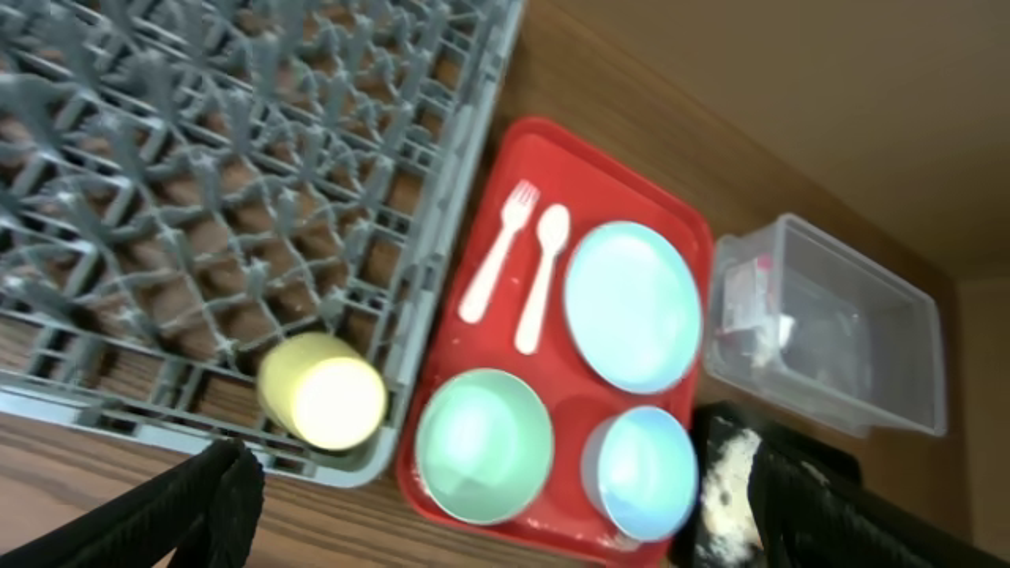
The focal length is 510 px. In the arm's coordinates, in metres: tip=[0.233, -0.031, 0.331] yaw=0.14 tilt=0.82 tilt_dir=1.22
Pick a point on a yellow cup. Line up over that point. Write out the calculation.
Yellow cup: pixel (321, 387)
Going straight down, the gripper lands at: (320, 429)
Error right in the image ≈ -0.003 m
Error up in the image ≈ 0.025 m
Image right, in the arm's axes = (cos(yaw), sin(yaw)) = (cos(0.14), sin(0.14)) = (0.990, 0.140)
Image up, in the arm's axes = (-sin(yaw), cos(yaw)) = (-0.140, 0.990)
Move = error right * image right + error up * image up = -0.003 * (0.990, 0.140) + 0.025 * (-0.140, 0.990) = (-0.006, 0.024) m
Target = tip + move = (0.233, -0.031) + (-0.006, 0.024) = (0.227, -0.007) m
Length of the move = sqrt((-0.006)^2 + 0.024^2) = 0.025 m
Lined up already (within 0.02 m)? 0.025 >= 0.02, so no
